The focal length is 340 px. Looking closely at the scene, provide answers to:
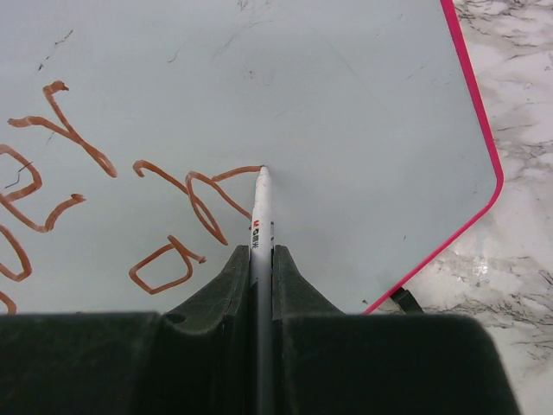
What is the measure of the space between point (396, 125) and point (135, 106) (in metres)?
0.14

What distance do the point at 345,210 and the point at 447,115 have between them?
0.09 meters

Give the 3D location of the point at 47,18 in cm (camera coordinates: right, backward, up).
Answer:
(-8.5, -12.3, 7.0)

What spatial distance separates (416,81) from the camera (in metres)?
0.19

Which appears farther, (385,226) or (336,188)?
(385,226)

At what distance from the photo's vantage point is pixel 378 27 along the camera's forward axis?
0.17m

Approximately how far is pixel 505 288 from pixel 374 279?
0.11 metres

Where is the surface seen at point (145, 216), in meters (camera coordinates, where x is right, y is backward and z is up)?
(-0.068, -0.174, -0.004)

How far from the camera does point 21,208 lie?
0.15m

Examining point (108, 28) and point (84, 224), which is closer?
point (108, 28)

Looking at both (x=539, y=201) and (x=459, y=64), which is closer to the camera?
(x=459, y=64)

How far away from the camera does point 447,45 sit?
0.19 metres

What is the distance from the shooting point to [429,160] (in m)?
0.22

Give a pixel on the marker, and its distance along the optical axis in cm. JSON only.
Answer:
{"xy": [261, 207], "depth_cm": 15.5}

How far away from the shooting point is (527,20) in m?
0.30

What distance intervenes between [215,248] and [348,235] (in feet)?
0.30

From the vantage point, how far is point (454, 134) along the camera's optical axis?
0.22m

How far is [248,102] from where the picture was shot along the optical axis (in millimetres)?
163
